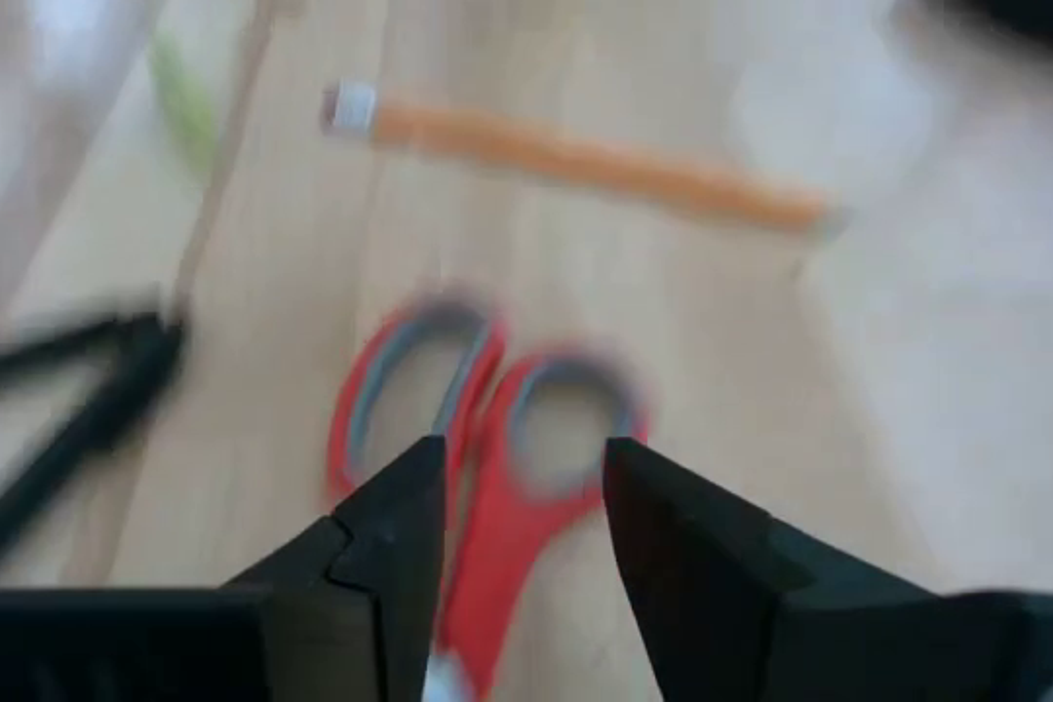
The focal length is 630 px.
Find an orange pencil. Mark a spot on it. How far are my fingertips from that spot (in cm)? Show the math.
Where the fingertips would meet: pixel (524, 462), depth ≈ 10.9 cm
Orange pencil: pixel (453, 133), depth ≈ 22.6 cm
Ahead = object depth - fingertip depth = 22.6 - 10.9 = 11.7 cm
Right of the fingertips ≈ -1.4 cm
Down from the fingertips ≈ -9.8 cm
Straight-line distance = √(ahead² + right² + down²) = √(11.7² + (-1.4)² + (-9.8)²) = 15.3 cm
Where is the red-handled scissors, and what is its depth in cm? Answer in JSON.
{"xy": [519, 517], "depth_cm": 14.6}
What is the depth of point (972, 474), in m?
0.162
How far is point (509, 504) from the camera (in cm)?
14.7
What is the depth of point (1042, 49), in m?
0.300
